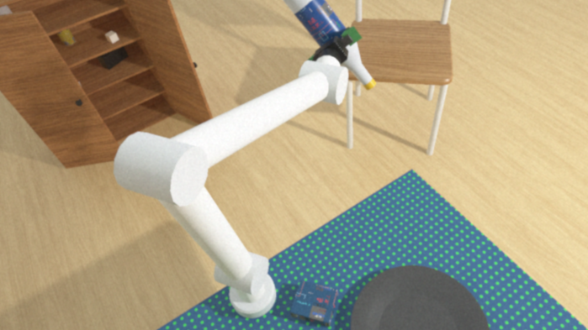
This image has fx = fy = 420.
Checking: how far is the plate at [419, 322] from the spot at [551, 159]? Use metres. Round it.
1.4 m
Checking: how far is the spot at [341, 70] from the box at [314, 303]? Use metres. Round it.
0.5 m
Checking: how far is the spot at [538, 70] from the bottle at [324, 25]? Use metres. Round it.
1.8 m
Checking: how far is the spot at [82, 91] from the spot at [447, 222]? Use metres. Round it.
1.6 m
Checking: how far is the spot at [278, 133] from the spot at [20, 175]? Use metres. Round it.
1.3 m
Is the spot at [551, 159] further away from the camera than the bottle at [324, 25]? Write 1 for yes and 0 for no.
1
